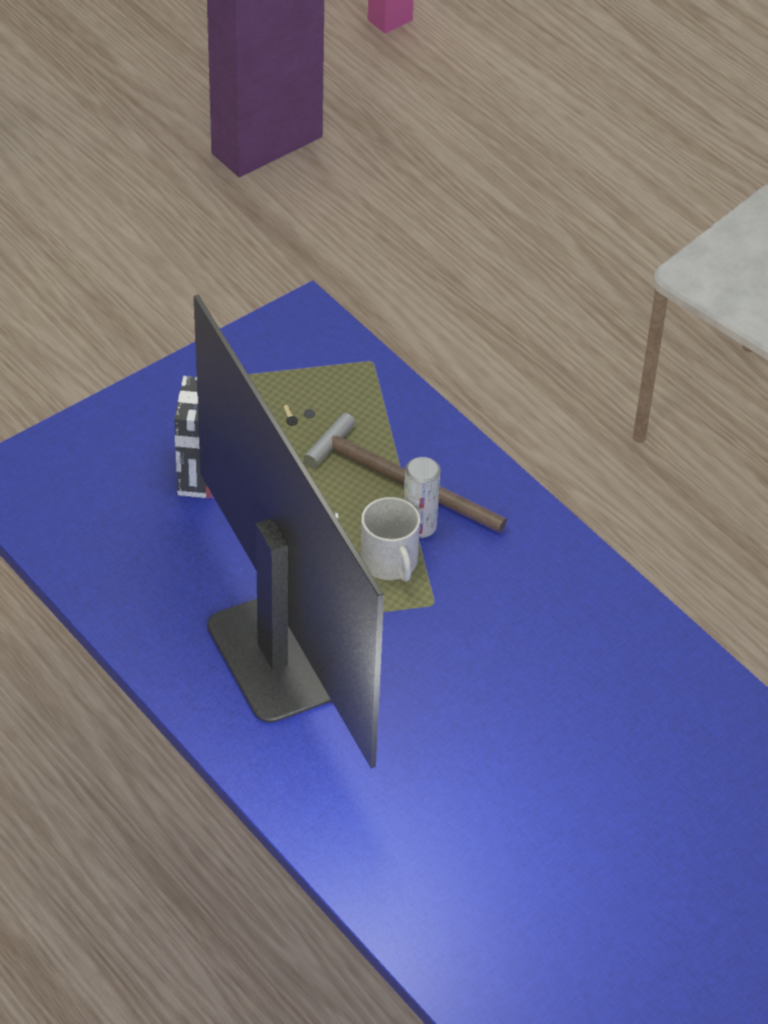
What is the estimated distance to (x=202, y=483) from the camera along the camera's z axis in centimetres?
383.2

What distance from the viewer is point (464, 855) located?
3.43 m

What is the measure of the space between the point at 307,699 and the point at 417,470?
39.7cm

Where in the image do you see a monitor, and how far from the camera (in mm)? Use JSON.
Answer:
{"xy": [293, 556], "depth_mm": 3424}

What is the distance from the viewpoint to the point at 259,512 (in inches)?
138.39

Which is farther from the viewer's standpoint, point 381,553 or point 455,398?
point 455,398

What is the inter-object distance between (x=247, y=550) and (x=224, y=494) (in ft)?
0.30

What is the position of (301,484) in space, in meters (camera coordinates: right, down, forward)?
(-0.110, -0.037, 3.280)

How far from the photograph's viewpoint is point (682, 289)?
4.83m

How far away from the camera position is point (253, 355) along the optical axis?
4.07 m

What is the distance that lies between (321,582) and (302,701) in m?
0.31

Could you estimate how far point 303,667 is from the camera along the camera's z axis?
3.62 metres

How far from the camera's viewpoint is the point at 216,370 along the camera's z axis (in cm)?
349.0

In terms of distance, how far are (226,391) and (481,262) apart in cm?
215.0

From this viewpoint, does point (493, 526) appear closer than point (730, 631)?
Yes

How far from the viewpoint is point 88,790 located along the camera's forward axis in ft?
14.95

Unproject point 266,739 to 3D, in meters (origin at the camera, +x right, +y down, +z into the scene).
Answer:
(-0.169, 0.327, 3.550)

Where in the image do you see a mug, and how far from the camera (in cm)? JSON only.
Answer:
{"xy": [390, 538], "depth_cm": 380.5}
